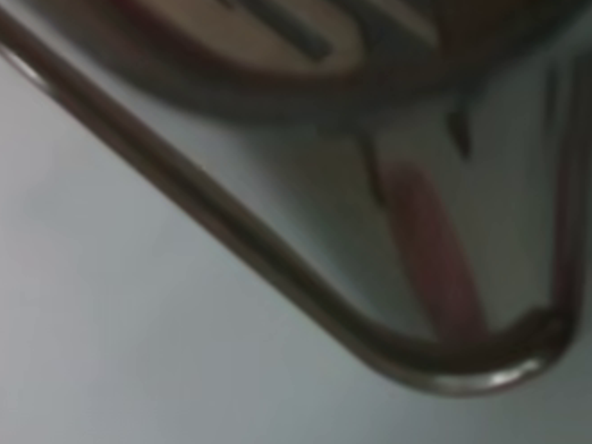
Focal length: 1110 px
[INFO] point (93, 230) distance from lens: 14.3 inches
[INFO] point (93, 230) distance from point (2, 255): 1.3 inches
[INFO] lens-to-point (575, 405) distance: 12.9 inches
